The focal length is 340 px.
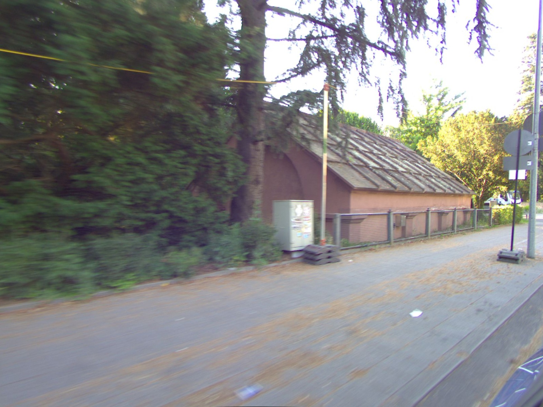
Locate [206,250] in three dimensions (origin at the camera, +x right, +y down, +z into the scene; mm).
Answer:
(-1218, 844, 6256)

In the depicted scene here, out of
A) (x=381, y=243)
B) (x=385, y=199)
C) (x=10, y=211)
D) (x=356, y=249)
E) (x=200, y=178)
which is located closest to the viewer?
(x=10, y=211)

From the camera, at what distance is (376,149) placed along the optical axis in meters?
15.4

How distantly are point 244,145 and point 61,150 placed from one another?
14.4 feet

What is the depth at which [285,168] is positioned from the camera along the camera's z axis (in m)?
12.5

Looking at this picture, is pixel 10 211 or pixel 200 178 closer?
pixel 10 211

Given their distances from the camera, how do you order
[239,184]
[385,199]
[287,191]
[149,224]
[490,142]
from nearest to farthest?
[149,224] < [239,184] < [385,199] < [287,191] < [490,142]

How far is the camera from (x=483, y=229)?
47.7ft

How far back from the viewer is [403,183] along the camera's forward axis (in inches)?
490

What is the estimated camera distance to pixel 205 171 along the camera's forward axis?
21.6 ft

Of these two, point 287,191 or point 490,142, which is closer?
point 287,191

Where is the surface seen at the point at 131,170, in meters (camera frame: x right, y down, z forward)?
(-2.20, -0.50, 5.18)

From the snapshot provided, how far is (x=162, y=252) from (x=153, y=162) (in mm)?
1522

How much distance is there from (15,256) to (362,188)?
28.6 ft

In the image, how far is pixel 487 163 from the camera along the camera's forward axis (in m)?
20.0

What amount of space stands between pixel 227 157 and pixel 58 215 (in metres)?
2.98

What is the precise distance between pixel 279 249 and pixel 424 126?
3261 centimetres

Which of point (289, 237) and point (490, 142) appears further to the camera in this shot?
point (490, 142)

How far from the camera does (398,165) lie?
1477 centimetres

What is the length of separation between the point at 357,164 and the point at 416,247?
12.1 ft

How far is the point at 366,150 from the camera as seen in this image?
47.4 feet

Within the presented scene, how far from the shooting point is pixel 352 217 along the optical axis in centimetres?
992

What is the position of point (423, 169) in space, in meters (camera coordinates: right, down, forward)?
(7.26, -1.56, 16.40)
